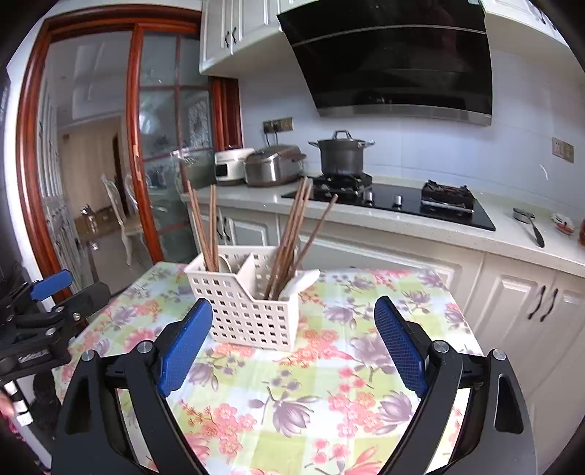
Query: Guess how far pixel (x=214, y=363) is from the lens.
a) 44 cm
b) 92 cm
c) 30 cm
d) 64 cm
Result: c)
Query: I'd like to know the distance between pixel (x=263, y=258) and pixel (x=397, y=95).
a) 97 cm
b) 32 cm
c) 55 cm
Result: a)
Query: Please compare pixel (x=427, y=236) and pixel (x=148, y=215) and say which is nearer to the camera.
a) pixel (x=427, y=236)
b) pixel (x=148, y=215)
Result: a)
Query: Which sits further from the lens, pixel (x=397, y=95) or pixel (x=227, y=324)?
a) pixel (x=227, y=324)
b) pixel (x=397, y=95)
Result: b)
